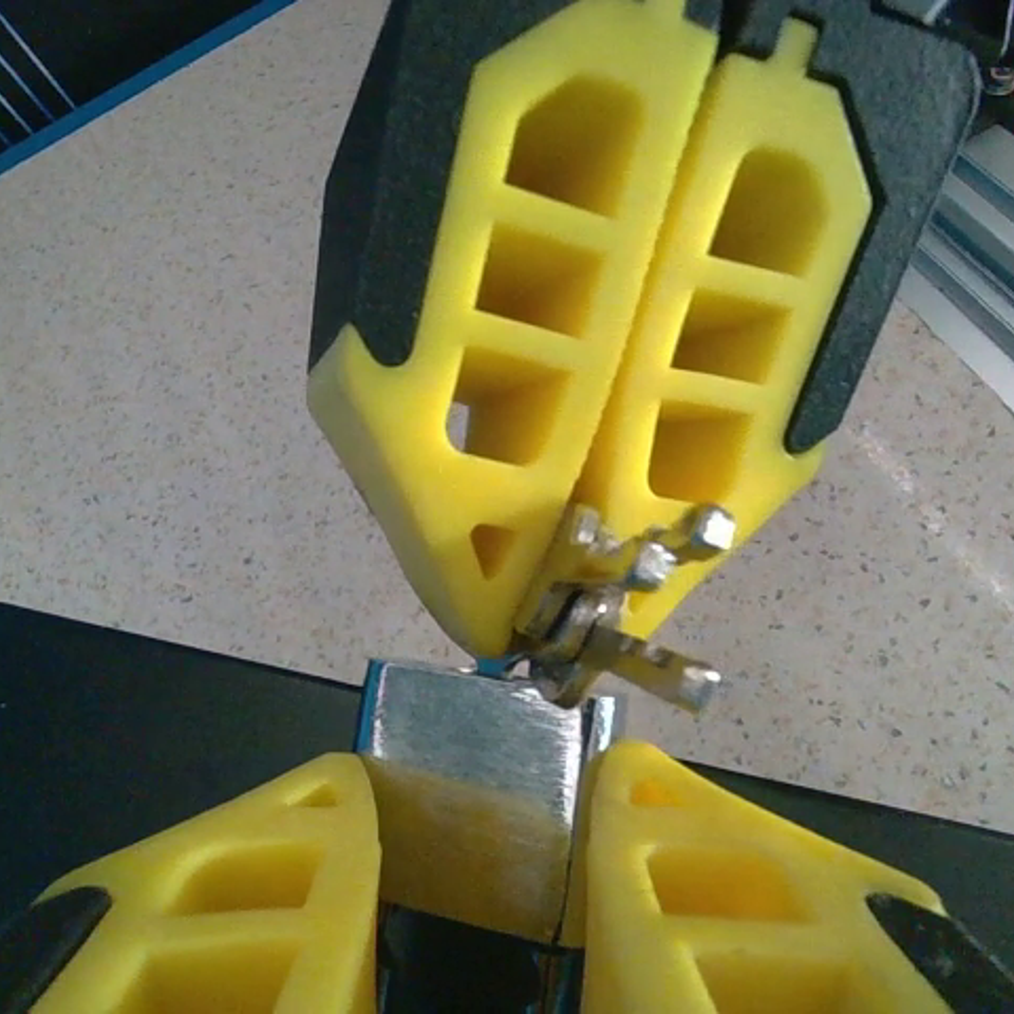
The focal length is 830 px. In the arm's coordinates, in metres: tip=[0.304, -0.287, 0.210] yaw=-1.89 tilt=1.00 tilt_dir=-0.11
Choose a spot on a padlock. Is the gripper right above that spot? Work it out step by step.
Padlock: pixel (467, 772)
Where the gripper would land: (482, 807)
Error right in the picture ≈ 0.001 m
Error up in the picture ≈ 0.003 m
Picture right, in the arm's axes = (cos(yaw), sin(yaw)) = (cos(-1.89), sin(-1.89)) = (-0.314, -0.949)
Picture up, in the arm's axes = (-sin(yaw), cos(yaw)) = (0.949, -0.314)
Move = error right · picture right + error up · picture up = 0.001 · (-0.314, -0.949) + 0.003 · (0.949, -0.314) = (0.003, -0.002) m
Target = tip + move = (0.304, -0.287) + (0.003, -0.002) = (0.307, -0.289) m
Distance to move = √(0.003² + (-0.002)²) = 0.004 m
Lined up (within 0.02 m)? 0.004 < 0.02, so yes
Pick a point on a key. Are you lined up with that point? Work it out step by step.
Key: pixel (624, 613)
Where the gripper would land: (482, 807)
Error right in the picture ≈ 0.020 m
Error up in the picture ≈ 0.016 m
Picture right, in the arm's axes = (cos(yaw), sin(yaw)) = (cos(-1.89), sin(-1.89)) = (-0.314, -0.949)
Picture up, in the arm's axes = (-sin(yaw), cos(yaw)) = (0.949, -0.314)
Move = error right · picture right + error up · picture up = 0.020 · (-0.314, -0.949) + 0.016 · (0.949, -0.314) = (0.009, -0.024) m
Target = tip + move = (0.304, -0.287) + (0.009, -0.024) = (0.313, -0.311) m
Distance to move = √(0.009² + (-0.024)²) = 0.026 m
Lined up (within 0.02 m)? 0.026 ≥ 0.02, so no
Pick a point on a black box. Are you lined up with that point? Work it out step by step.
Black box: pixel (70, 761)
Where the gripper would land: (482, 807)
Error right in the picture ≈ -0.076 m
Error up in the picture ≈ 0.012 m
Picture right, in the arm's axes = (cos(yaw), sin(yaw)) = (cos(-1.89), sin(-1.89)) = (-0.314, -0.949)
Picture up, in the arm's axes = (-sin(yaw), cos(yaw)) = (0.949, -0.314)
Move = error right · picture right + error up · picture up = -0.076 · (-0.314, -0.949) + 0.012 · (0.949, -0.314) = (0.035, 0.068) m
Target = tip + move = (0.304, -0.287) + (0.035, 0.068) = (0.339, -0.219) m
Distance to move = √(0.035² + 0.068²) = 0.076 m
Lined up (within 0.02 m)? 0.076 ≥ 0.02, so no
